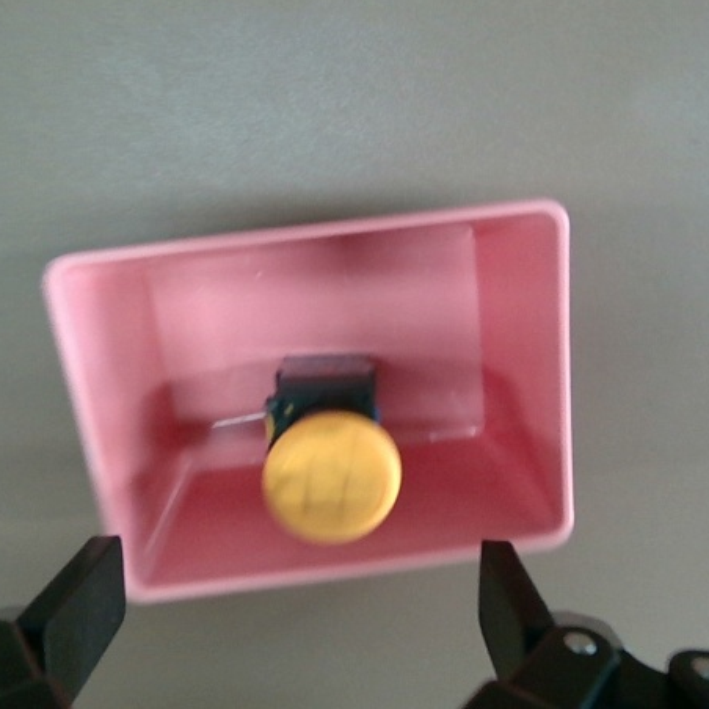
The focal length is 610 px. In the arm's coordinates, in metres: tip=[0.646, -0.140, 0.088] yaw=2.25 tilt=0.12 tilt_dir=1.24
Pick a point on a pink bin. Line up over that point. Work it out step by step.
Pink bin: at (532, 364)
Spot straight below the gripper: (307, 536)
Offset right in the picture ≈ 0.077 m
Offset up in the picture ≈ 0.039 m
Picture right, in the arm's axes = (cos(yaw), sin(yaw)) = (cos(2.25), sin(2.25)) = (-0.628, 0.778)
Picture up, in the arm's axes = (-sin(yaw), cos(yaw)) = (-0.778, -0.628)
Move = offset right × picture right + offset up × picture up = 0.077 × (-0.628, 0.778) + 0.039 × (-0.778, -0.628) = (-0.079, 0.035) m
Goal = tip + move = (0.646, -0.140) + (-0.079, 0.035) = (0.567, -0.105) m
Distance to move = √((-0.079)² + 0.035²) = 0.086 m
Lined up to begin with (within 0.02 m)? 0.086 ≥ 0.02, so no
